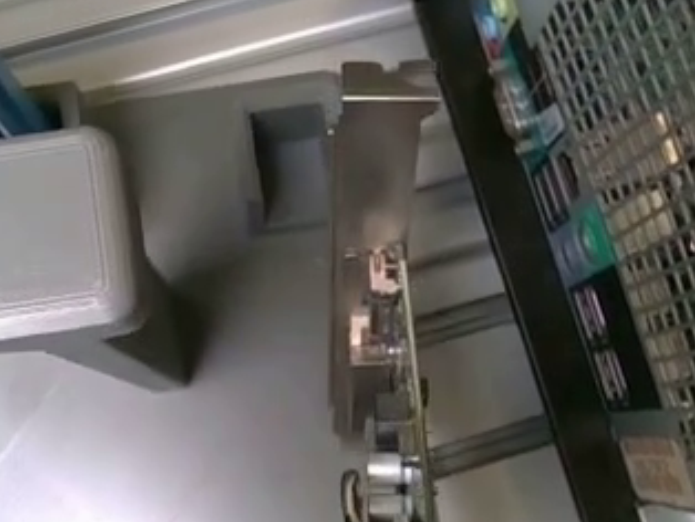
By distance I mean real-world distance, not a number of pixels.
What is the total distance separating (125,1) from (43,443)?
14.3 cm

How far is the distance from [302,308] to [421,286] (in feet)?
0.126

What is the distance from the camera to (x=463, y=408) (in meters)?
0.263

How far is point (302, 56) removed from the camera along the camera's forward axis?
28.4cm

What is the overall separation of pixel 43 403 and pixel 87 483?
0.027 m

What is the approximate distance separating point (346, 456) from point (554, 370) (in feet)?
0.214

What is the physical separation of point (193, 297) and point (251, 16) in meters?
0.094

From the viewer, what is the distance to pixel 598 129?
0.206 meters

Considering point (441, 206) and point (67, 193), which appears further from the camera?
point (441, 206)

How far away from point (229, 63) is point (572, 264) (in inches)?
4.93

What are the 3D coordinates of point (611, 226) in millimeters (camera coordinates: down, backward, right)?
(-8, -214, 64)

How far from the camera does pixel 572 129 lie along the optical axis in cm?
21.9

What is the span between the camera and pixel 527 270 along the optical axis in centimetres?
25.4

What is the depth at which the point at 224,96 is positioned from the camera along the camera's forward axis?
27.6 cm

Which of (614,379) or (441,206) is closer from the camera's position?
(614,379)

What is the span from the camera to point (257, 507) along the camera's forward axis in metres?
0.249

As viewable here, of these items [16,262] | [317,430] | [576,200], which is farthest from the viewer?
[317,430]

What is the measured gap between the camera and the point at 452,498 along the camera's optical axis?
258mm

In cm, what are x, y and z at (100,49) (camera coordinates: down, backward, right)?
(-6.7, -28.1, -7.9)

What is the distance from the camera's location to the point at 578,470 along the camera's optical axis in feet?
0.805

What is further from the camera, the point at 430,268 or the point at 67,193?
the point at 430,268

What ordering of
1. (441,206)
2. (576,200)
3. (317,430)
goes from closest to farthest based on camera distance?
(576,200), (317,430), (441,206)

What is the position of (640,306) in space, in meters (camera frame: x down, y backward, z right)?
(0.011, -0.208, 0.069)
